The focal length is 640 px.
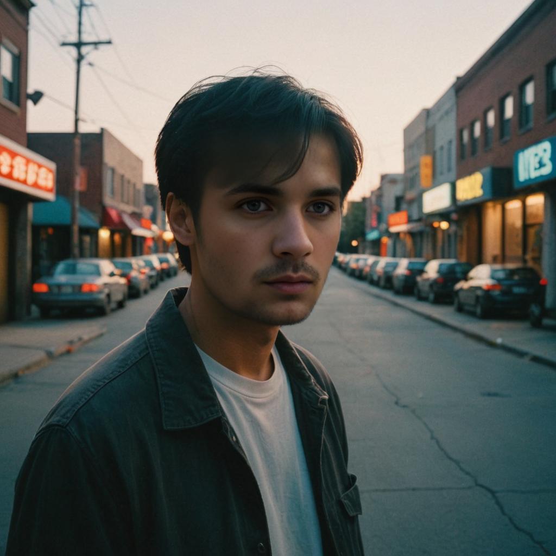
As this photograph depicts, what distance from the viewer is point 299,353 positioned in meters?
2.09

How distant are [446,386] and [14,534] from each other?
8318mm

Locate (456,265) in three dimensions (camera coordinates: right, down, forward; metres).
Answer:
(6.60, -0.45, 23.64)

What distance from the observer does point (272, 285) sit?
62.3 inches

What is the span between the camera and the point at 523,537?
13.4ft

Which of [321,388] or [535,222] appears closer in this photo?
[321,388]

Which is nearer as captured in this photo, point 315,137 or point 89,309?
point 315,137

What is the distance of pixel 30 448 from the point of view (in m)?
1.30

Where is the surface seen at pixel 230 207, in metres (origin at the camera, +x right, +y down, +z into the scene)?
(-0.12, -0.18, 1.58)

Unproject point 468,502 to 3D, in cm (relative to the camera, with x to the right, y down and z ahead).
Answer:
(139, 164, 466)

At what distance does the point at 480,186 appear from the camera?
2339cm

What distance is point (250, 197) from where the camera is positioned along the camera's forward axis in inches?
61.4

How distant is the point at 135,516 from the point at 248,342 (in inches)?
21.6

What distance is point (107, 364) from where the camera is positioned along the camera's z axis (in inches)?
57.7

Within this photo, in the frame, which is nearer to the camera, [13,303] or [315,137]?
[315,137]

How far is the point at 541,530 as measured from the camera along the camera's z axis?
417cm

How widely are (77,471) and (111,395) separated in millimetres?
179

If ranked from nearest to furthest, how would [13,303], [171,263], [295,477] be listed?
[295,477] < [13,303] < [171,263]

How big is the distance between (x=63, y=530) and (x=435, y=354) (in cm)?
1144

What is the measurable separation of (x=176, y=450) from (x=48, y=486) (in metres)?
0.28

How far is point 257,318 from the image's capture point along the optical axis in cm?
160

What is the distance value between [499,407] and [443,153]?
2980 centimetres

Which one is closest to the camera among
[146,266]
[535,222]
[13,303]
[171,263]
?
[13,303]
